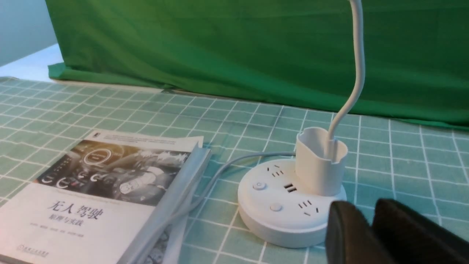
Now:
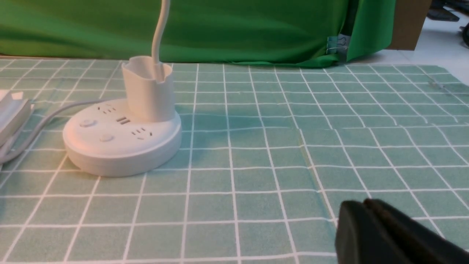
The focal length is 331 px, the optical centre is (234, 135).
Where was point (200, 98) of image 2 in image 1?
[363, 161]
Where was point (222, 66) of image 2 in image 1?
[388, 122]
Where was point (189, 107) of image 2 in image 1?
[351, 173]
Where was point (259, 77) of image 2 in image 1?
[432, 141]
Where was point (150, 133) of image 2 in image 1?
[316, 209]
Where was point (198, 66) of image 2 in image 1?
[360, 119]
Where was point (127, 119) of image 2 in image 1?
[294, 187]
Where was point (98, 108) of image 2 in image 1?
[267, 169]
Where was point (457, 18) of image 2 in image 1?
out of view
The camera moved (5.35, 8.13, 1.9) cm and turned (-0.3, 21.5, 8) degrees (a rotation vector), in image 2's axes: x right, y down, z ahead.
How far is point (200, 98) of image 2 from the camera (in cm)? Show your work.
Same point in image 1: (363, 161)
Lens distortion: small
Without the rotation = (363, 161) rotated by (0.3, -21.5, -8) degrees = (235, 149)
Parallax in y = 149 − 98 = 51 px
Pixels from centre = 149 − 135 = 14 px
Depth = (focal length × move down − pixels from centre × move ahead) / parallax = (331 × 8.13 − 14 × 1.9) / 51 = (2691.03 − 26.6) / 51 = 2664.43 / 51 = 52.2 cm
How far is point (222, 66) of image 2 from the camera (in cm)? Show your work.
Same point in image 1: (388, 122)
Lens distortion: small
Without the rotation = (388, 122) rotated by (0.3, -21.5, -8) degrees = (251, 110)
Parallax in y = 110 − 66 = 44 px
Pixels from centre = 110 − 135 = -25 px
Depth = (focal length × move down − pixels from centre × move ahead) / parallax = (331 × 8.13 − (-25) × 1.9) / 44 = (2691.03 − (-47.5)) / 44 = 2738.53 / 44 = 62.2 cm
